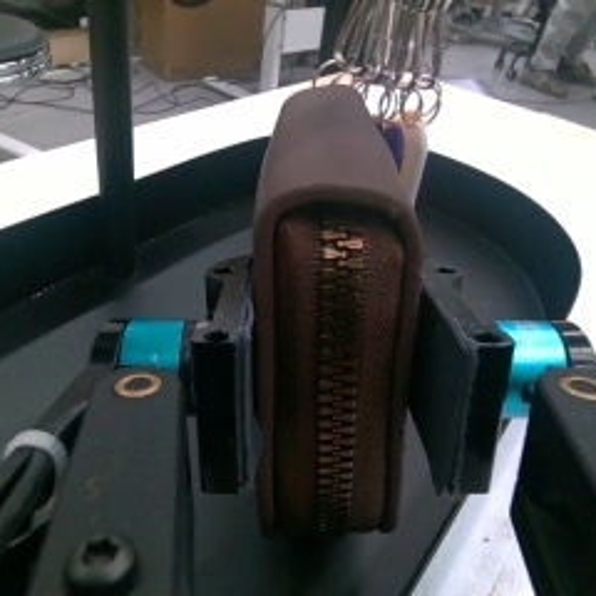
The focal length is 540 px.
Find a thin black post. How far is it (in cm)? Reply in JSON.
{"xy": [117, 26], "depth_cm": 15.4}
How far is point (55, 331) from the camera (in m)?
0.182
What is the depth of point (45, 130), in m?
1.823
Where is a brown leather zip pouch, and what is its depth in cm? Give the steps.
Pixel: (336, 224)
Edge pixels: (257, 311), (415, 311)
Size in pixels = 415 − 257 = 158 px
True size ≈ 2.5 cm
Distance from the camera = focal length × true size ÷ size in pixels = 540 × 2.5 ÷ 158 = 8.5 cm
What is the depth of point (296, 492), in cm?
9.6
